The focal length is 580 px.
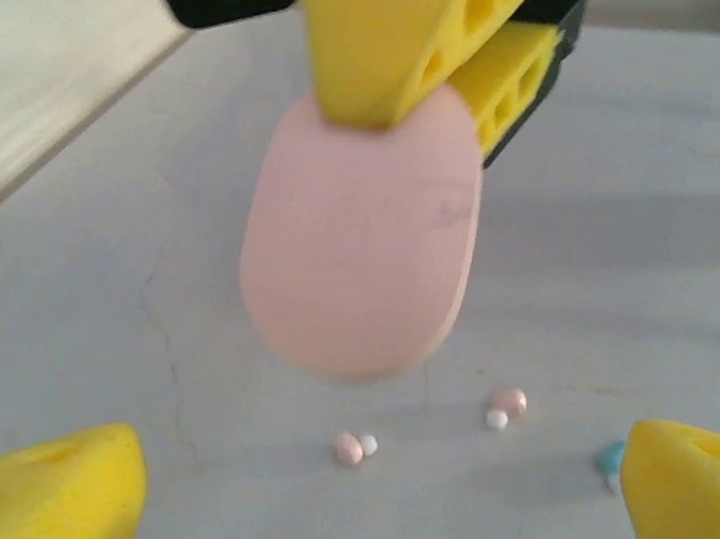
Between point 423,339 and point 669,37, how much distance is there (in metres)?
0.618

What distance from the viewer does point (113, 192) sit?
56.4 cm

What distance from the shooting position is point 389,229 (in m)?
0.096

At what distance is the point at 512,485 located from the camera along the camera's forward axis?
32.3cm

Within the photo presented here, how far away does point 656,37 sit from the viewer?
1.877 ft

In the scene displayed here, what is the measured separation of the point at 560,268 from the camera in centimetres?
41.0

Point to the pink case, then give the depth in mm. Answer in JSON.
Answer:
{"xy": [360, 240], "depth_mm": 97}

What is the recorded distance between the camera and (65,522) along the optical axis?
73 mm

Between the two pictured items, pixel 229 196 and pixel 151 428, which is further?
pixel 229 196

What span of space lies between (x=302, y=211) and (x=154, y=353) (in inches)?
14.25

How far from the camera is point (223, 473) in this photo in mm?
359

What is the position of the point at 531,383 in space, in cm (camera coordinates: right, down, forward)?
(10.6, 7.0, 35.9)

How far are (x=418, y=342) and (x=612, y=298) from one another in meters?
0.333

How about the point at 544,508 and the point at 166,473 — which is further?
the point at 166,473

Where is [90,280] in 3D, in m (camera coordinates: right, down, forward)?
(-0.227, 0.009, 0.489)

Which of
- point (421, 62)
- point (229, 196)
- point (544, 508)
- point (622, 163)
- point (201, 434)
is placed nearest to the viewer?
point (421, 62)

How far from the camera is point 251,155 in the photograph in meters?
0.562

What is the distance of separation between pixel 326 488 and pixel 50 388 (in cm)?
22.3
